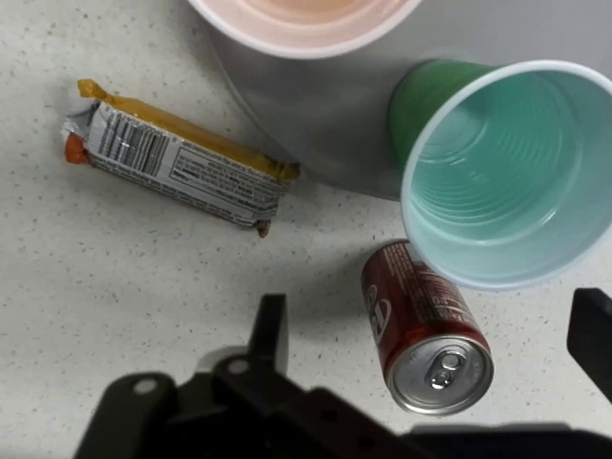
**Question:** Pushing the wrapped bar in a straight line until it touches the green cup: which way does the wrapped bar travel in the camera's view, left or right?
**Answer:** right

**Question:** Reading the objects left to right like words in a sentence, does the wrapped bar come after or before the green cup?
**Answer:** before

